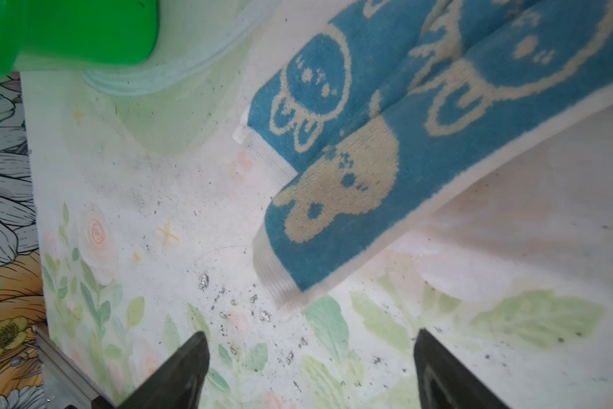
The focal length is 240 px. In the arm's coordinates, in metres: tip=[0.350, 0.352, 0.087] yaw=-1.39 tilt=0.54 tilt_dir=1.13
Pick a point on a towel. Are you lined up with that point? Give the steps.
Towel: pixel (449, 72)
Spot straight below the gripper: (356, 272)
Error right in the picture ~ 0.044 m
Error up in the picture ~ 0.100 m
Picture right, in the arm's axes = (cos(yaw), sin(yaw)) = (cos(-1.39), sin(-1.39)) = (0.180, -0.984)
Picture up, in the arm's axes = (-sin(yaw), cos(yaw)) = (0.984, 0.180)
Move = error right * picture right + error up * picture up = 0.044 * (0.180, -0.984) + 0.100 * (0.984, 0.180) = (0.106, -0.025) m
Target = tip + move = (0.350, 0.352) + (0.106, -0.025) = (0.456, 0.327) m
Length of the move = sqrt(0.106**2 + (-0.025)**2) = 0.109 m
Lined up (within 0.02 m)? 0.109 >= 0.02, so no
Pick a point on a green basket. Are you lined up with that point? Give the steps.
Green basket: pixel (45, 25)
Spot straight below the gripper: (356, 272)
Error right in the picture ~ -0.162 m
Error up in the picture ~ 0.139 m
Picture right, in the arm's axes = (cos(yaw), sin(yaw)) = (cos(-1.39), sin(-1.39)) = (0.180, -0.984)
Picture up, in the arm's axes = (-sin(yaw), cos(yaw)) = (0.984, 0.180)
Move = error right * picture right + error up * picture up = -0.162 * (0.180, -0.984) + 0.139 * (0.984, 0.180) = (0.108, 0.184) m
Target = tip + move = (0.350, 0.352) + (0.108, 0.184) = (0.458, 0.536) m
Length of the move = sqrt(0.108**2 + 0.184**2) = 0.213 m
Lined up (within 0.02 m)? 0.213 >= 0.02, so no
